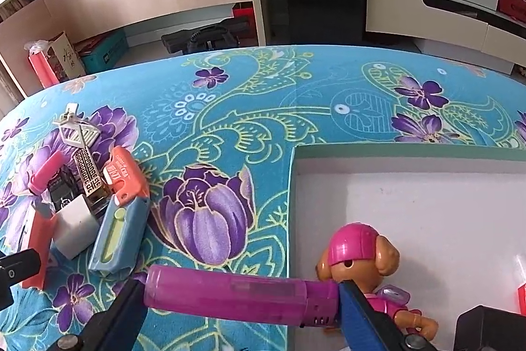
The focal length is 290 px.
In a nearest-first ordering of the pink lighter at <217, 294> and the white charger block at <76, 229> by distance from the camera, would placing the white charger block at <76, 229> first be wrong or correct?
Wrong
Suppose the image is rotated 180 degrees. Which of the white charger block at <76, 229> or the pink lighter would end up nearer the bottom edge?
The white charger block
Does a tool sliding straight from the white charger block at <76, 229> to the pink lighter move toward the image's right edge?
Yes
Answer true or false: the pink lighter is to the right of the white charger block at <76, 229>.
True
